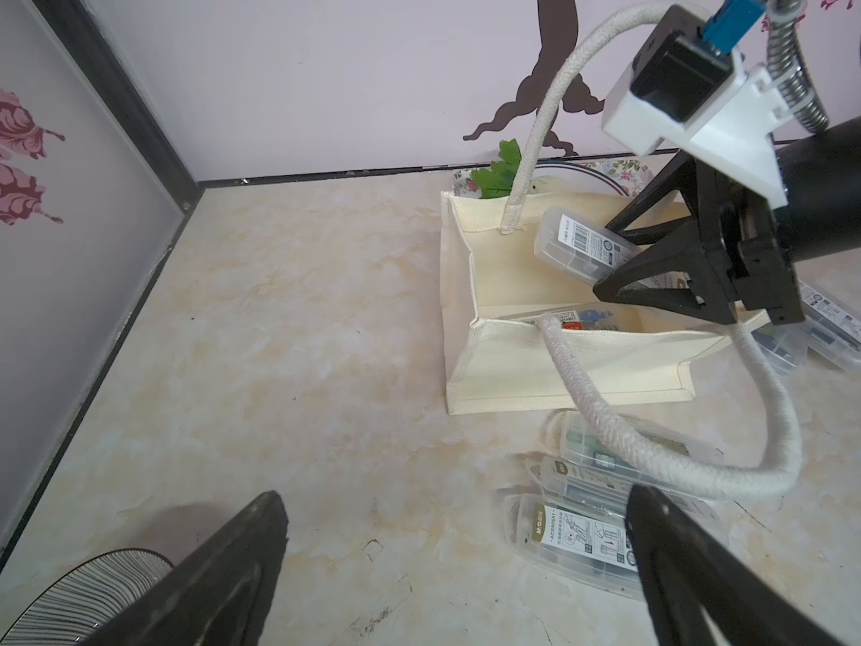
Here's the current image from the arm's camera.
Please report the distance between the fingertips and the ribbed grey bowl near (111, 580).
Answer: The gap is 28.1 cm.
